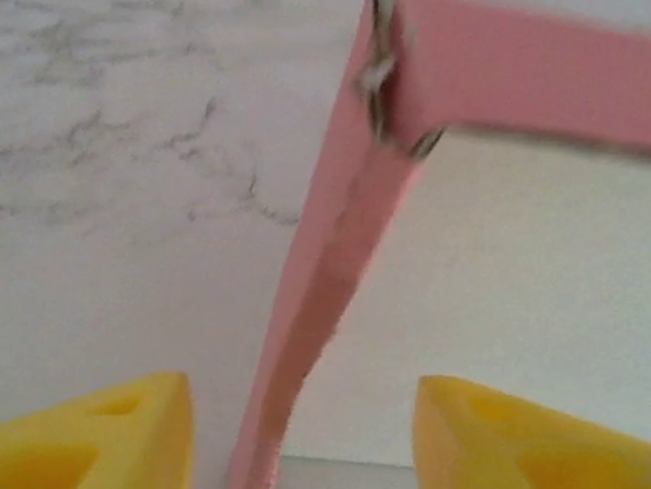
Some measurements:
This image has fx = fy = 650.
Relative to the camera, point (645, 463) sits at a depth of 7 cm.
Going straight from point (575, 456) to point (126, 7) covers 23 cm.
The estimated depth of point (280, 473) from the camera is 17 cm.
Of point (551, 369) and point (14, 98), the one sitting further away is point (14, 98).
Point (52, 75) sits 22 cm from the camera.
